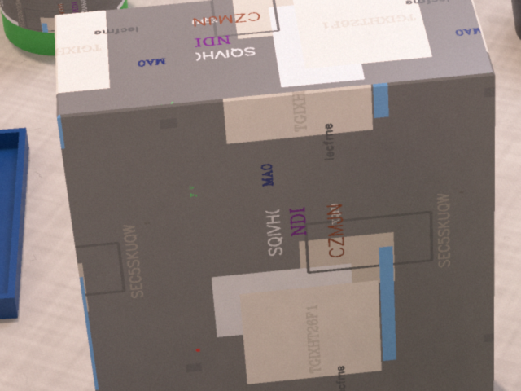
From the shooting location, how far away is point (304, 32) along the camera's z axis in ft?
2.755

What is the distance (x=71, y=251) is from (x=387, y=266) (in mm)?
244

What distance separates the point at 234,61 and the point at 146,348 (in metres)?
0.124

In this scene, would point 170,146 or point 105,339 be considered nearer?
point 170,146

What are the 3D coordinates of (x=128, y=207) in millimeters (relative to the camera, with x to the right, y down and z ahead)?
(-49, 4, 833)

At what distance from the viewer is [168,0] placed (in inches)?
48.50

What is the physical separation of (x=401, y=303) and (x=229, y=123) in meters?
0.112

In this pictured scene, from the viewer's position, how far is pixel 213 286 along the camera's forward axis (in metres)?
0.860

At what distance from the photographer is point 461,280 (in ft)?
2.850

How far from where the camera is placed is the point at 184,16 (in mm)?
853

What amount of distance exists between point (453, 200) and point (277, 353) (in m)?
0.097

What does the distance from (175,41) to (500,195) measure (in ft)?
0.931

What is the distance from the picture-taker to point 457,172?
83.7 cm

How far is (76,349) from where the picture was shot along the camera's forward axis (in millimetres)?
1006

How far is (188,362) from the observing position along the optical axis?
0.882m

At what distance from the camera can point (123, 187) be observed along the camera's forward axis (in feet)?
2.716

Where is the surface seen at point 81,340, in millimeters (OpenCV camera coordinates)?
(-80, 65, 1010)

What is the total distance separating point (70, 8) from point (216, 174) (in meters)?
0.370

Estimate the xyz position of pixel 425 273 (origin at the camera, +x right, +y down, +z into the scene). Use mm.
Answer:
(64, 30, 865)

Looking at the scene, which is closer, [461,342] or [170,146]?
[170,146]
